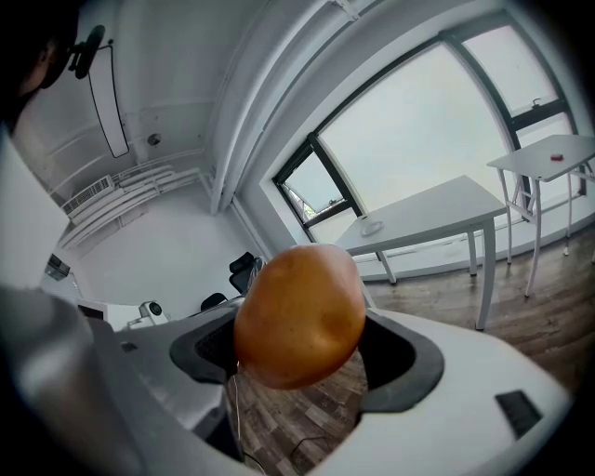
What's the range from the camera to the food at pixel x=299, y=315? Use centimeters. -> Close to 6.6 cm.
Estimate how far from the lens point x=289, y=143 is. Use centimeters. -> The camera is 134.1 cm from point x=289, y=143.
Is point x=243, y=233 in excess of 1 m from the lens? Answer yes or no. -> yes
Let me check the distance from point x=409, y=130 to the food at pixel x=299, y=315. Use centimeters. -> The distance is about 154.5 cm.
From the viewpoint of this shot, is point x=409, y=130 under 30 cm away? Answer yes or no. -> no
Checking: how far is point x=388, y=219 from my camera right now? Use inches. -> About 29.6 in.
